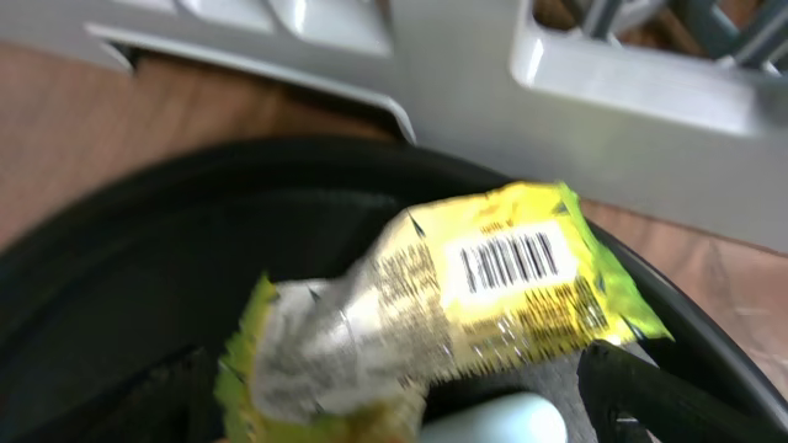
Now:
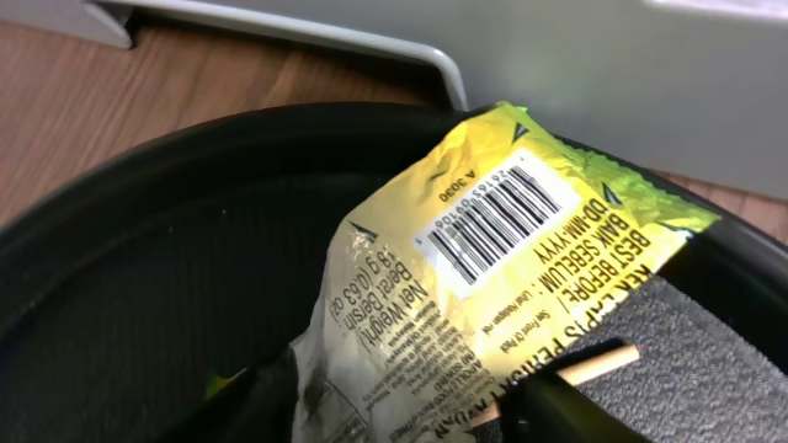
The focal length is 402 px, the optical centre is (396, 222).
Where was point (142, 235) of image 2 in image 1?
[146, 235]
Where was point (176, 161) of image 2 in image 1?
[178, 175]
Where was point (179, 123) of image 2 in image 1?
[176, 141]
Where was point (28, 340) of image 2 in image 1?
[44, 322]
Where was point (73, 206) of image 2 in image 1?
[86, 209]
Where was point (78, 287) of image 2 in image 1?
[88, 277]
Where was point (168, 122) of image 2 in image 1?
[166, 139]
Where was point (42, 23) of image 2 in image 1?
[45, 45]
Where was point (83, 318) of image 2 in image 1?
[93, 303]
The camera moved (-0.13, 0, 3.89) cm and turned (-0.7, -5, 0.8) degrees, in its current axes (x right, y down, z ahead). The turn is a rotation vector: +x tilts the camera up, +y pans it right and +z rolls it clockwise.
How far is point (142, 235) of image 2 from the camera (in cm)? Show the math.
Same point in image 1: (146, 235)
Lens distortion: small
Corrected for the turn = (146, 235) rotated by (0.7, 5, -0.8) degrees = (192, 233)
Parallax in x = 192 - 142 = 50 px
Pixels from centre = 192 - 396 = -204 px
Depth = (focal length · move right - pixels from centre · move ahead) / parallax = (402 · (-0.13) - (-204) · 3.89) / 50 = (-52.26 - (-793.56)) / 50 = 741.3 / 50 = 14.8 cm
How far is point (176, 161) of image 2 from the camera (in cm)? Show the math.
Same point in image 1: (178, 175)
Lens distortion: small
Corrected for the turn = (178, 175) rotated by (0.7, 5, -0.8) degrees = (221, 175)
Parallax in x = 221 - 176 = 45 px
Pixels from centre = 221 - 396 = -175 px
Depth = (focal length · move right - pixels from centre · move ahead) / parallax = (402 · (-0.13) - (-175) · 3.89) / 45 = (-52.26 - (-680.75)) / 45 = 628.49 / 45 = 14.0 cm
